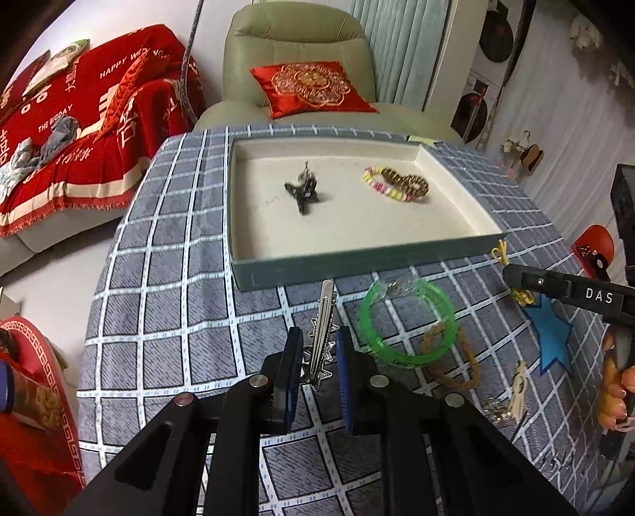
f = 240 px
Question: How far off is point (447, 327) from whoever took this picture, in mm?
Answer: ~163 mm.

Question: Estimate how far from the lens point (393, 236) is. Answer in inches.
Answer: ~9.1 in.

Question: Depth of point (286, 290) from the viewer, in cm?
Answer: ~18.3 cm.

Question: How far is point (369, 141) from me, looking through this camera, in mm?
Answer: ~318 mm.

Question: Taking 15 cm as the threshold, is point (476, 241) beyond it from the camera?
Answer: Yes.

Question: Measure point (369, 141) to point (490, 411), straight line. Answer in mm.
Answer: ~357 mm.

